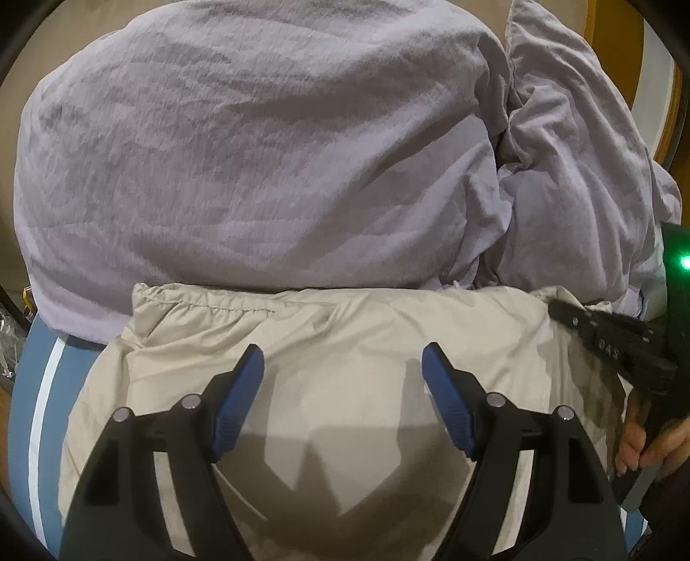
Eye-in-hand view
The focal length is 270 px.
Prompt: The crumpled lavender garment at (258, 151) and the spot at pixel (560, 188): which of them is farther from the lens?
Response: The spot at pixel (560, 188)

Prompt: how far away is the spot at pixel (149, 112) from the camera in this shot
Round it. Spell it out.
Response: Eleven centimetres

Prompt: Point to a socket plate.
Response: Not found

